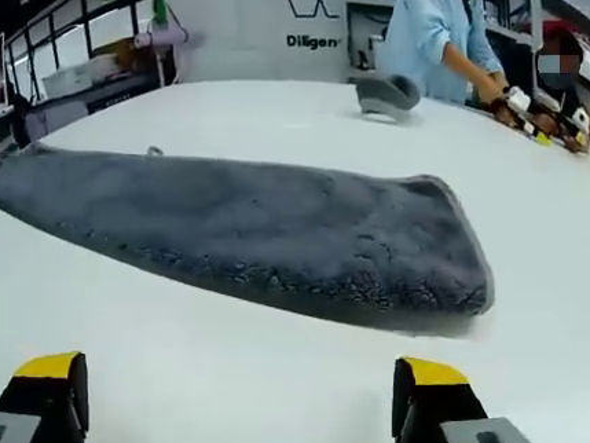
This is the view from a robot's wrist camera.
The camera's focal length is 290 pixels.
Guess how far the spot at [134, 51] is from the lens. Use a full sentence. Relative to the camera, the spot at [134, 51] sits at a depth of 203 centimeters.
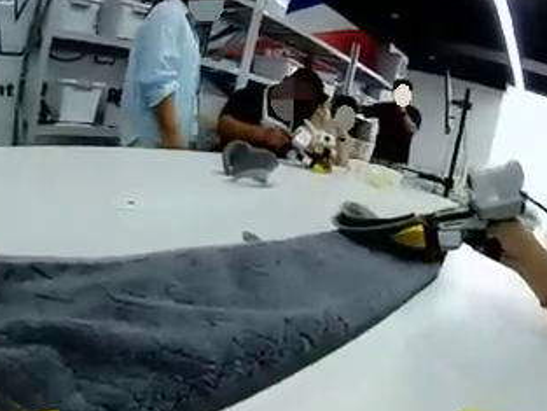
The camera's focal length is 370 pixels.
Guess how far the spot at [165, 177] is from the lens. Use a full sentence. Relative to the camera, the spot at [165, 177] sits at a depth of 75 centimeters.
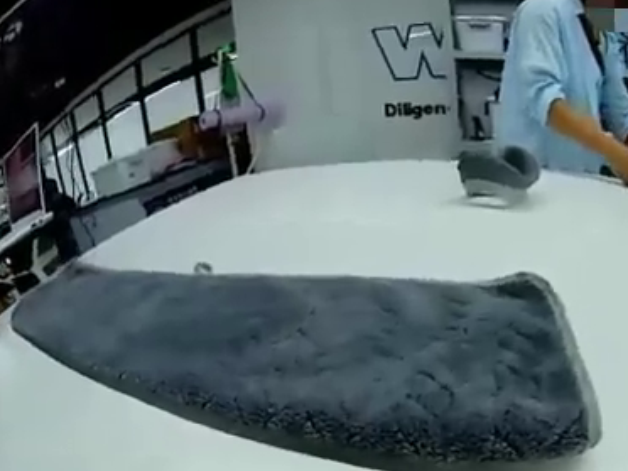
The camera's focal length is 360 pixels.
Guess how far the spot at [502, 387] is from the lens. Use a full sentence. Relative to the camera, the spot at [502, 387] sits at a depth of 14 centimeters.
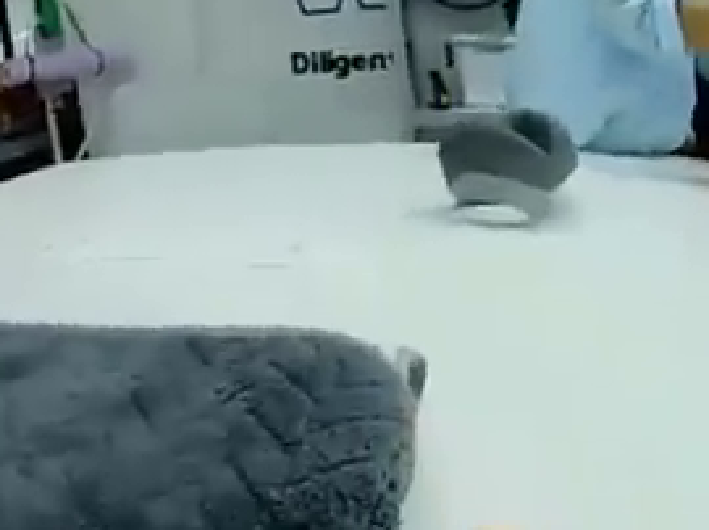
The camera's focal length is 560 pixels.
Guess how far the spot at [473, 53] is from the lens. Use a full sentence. Relative to the camera, the spot at [473, 53] sits at a depth of 201 centimeters.
